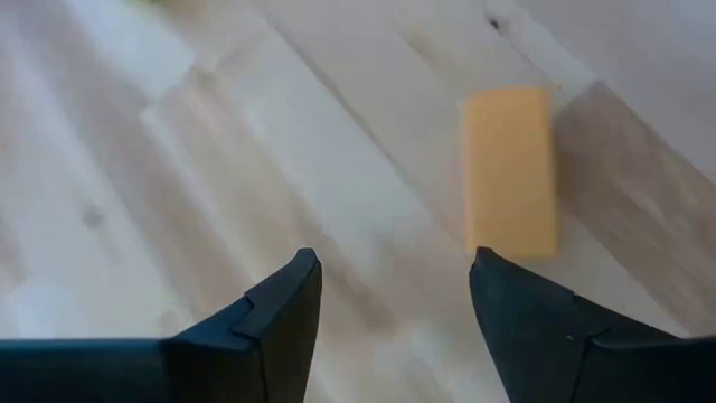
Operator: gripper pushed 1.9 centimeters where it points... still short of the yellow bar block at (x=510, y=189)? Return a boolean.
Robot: true
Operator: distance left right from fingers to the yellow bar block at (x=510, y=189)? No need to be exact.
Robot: right 2 inches
